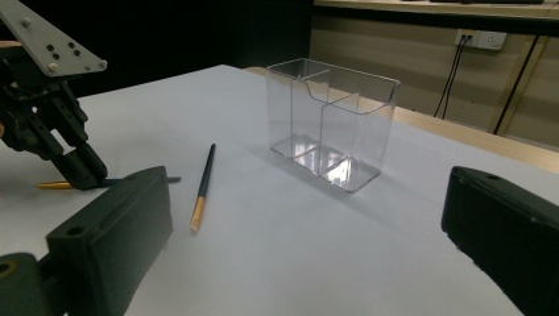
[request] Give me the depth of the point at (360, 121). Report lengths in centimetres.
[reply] 23.8 cm
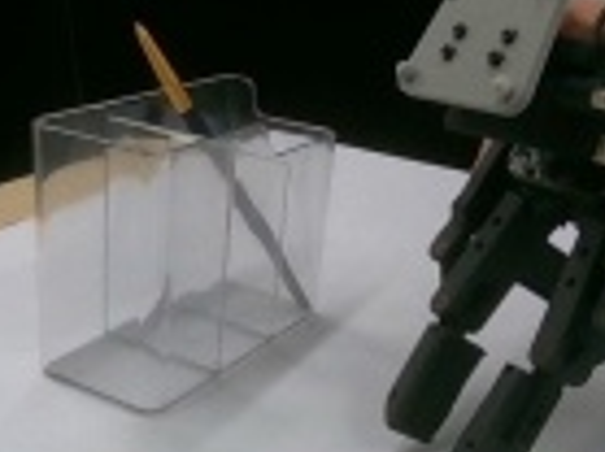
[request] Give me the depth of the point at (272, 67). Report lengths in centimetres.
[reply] 129.3 cm
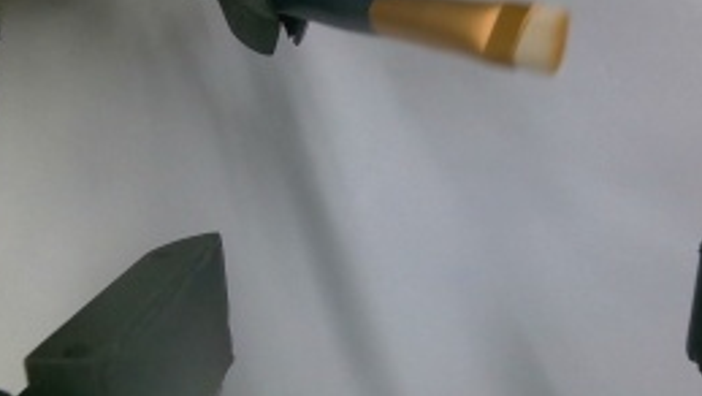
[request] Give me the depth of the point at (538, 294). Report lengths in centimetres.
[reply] 17.5 cm
